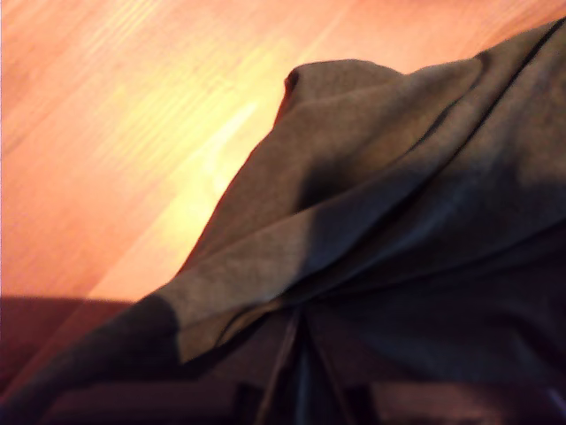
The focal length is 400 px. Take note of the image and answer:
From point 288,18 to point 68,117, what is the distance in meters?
0.085

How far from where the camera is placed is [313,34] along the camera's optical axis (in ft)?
0.495

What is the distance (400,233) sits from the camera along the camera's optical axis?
0.451 ft

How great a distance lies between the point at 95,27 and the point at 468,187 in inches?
5.51

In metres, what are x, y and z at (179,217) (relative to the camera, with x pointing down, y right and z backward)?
(-0.001, -0.037, -0.132)

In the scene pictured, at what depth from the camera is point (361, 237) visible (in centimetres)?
13.4

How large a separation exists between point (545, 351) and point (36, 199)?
0.600 ft

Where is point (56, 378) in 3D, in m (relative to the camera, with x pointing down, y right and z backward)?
(0.044, -0.065, -0.111)

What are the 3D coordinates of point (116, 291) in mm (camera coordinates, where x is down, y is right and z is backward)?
(22, -55, -125)

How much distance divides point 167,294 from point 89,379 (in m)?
0.031

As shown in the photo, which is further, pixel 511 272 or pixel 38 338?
pixel 511 272

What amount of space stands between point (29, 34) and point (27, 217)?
0.060 m

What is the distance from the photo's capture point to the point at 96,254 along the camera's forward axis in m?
0.125

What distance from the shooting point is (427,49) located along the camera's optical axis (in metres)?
0.161

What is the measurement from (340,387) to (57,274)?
0.093 meters

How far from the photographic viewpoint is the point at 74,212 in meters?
0.125

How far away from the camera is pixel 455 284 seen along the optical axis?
0.147 meters

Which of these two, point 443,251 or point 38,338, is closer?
point 38,338

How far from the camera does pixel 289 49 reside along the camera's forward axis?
148 mm

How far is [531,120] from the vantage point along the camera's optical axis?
0.155m
